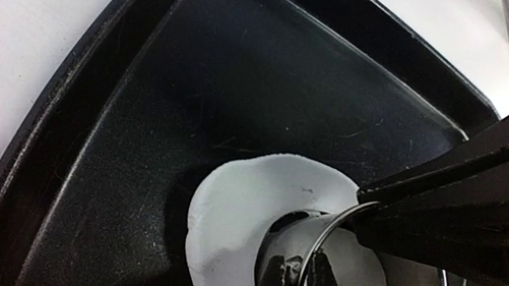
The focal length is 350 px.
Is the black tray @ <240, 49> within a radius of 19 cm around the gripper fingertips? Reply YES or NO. YES
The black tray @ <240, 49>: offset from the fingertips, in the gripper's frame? 2.8 cm to the left, 3.5 cm up, 9.7 cm forward
